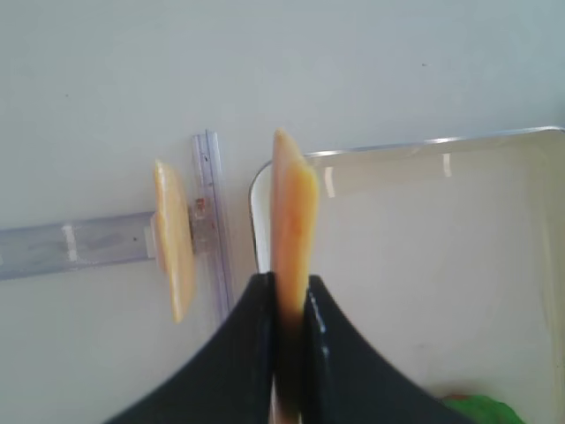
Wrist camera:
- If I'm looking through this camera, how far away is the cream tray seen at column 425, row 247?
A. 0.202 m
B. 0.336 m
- B
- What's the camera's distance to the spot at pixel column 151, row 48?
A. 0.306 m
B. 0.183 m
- A
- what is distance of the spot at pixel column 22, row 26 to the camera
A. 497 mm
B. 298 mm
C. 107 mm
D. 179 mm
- B
